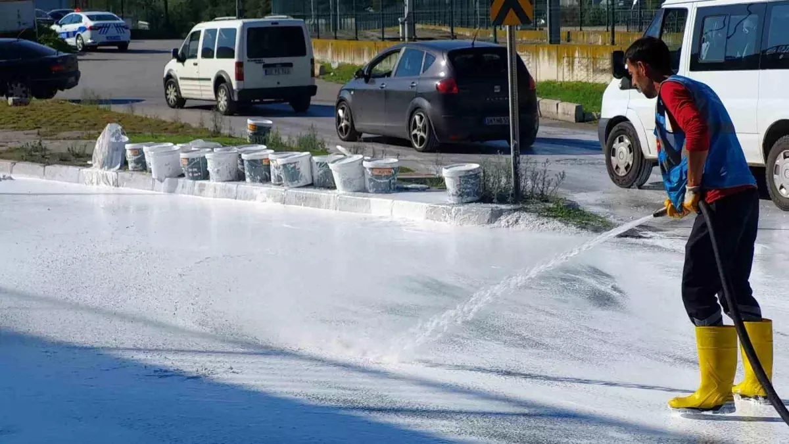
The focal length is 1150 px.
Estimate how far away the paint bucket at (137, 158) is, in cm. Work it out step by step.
Endpoints: (136, 142), (136, 171)
Physical size ≈ 34.5 cm
Apparent size = 171 - 142 = 29 px
Depth = focal length × physical size / apparent size = 1150 × 34.5 / 29 = 1368.1 cm
